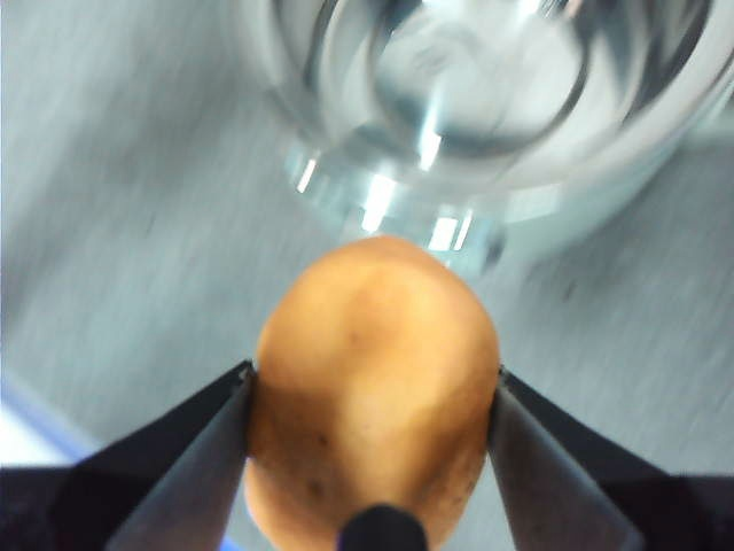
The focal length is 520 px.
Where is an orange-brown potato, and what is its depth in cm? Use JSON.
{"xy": [379, 358], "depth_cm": 9.8}
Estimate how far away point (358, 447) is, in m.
0.09
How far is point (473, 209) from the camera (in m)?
0.22
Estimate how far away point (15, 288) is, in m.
0.40
